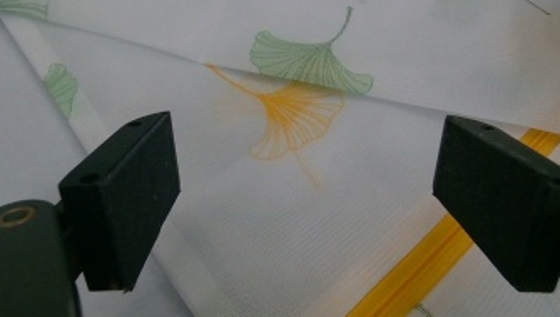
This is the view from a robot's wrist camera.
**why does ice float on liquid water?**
Ice is less dense than liquid water because its molecules spread into an open crystal structure when it freezes.

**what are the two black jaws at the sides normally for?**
gripping and holding objects

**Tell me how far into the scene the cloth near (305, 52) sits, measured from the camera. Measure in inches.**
Close to 6.4 in.

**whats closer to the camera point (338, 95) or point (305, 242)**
Point (305, 242) sits closer.

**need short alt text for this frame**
Two black gripper fingers hover over white leaf-print material with a yellow strip at the lower right.

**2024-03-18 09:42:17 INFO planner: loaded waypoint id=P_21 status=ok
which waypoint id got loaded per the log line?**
P_21

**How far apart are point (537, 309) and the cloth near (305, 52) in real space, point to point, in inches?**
Around 5.0 in.

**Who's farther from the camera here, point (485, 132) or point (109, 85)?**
Point (109, 85) is deeper.

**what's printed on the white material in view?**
It has fan-shaped leaves that look like ginkgo, some green and one orange-yellow.

